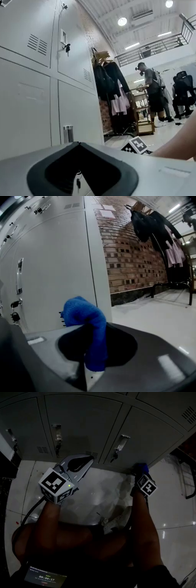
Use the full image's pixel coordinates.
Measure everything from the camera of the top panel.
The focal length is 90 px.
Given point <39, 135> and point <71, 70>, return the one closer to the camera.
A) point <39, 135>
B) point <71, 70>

A

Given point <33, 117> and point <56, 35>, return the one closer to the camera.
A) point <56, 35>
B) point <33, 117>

B

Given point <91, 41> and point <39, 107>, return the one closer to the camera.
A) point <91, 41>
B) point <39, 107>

B

